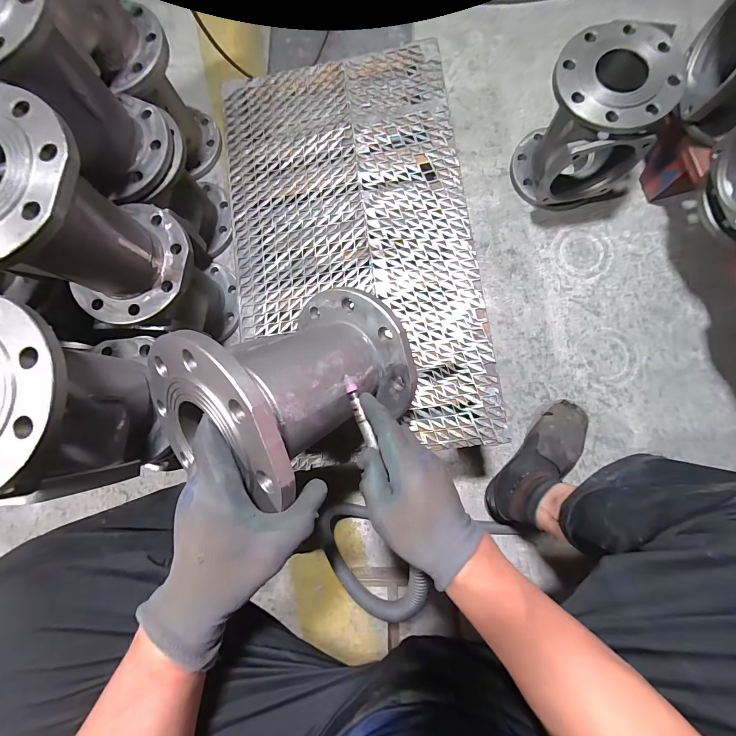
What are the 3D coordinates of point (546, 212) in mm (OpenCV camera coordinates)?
(391, -340, 750)

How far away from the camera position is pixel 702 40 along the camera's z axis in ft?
1.869

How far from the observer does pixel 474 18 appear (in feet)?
2.703

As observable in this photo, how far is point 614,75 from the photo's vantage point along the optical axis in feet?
1.760

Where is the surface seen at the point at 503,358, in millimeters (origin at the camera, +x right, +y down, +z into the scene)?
(287, -20, 723)

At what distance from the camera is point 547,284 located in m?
0.732

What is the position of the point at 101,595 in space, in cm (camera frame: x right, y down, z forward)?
(-22.0, 18.8, 28.2)

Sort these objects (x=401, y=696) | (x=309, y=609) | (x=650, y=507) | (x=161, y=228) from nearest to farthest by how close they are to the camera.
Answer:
(x=401, y=696) < (x=650, y=507) < (x=161, y=228) < (x=309, y=609)

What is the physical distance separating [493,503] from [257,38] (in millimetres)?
1181

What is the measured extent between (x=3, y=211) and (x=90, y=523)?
1.066 ft

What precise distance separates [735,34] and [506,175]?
36.5cm

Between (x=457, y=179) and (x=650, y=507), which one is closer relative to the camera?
(x=650, y=507)

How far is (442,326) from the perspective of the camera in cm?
53.5

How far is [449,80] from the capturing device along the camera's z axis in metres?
0.803

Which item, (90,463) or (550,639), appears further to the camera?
(90,463)

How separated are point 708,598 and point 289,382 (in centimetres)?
39.0

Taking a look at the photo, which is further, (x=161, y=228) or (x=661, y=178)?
(x=661, y=178)

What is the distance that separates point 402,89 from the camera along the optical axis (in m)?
0.583

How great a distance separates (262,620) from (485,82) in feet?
3.608

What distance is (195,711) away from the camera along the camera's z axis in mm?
257

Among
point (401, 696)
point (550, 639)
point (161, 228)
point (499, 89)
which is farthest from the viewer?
point (499, 89)

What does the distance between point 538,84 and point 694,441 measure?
83.9 cm

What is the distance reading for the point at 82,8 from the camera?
1.602 feet
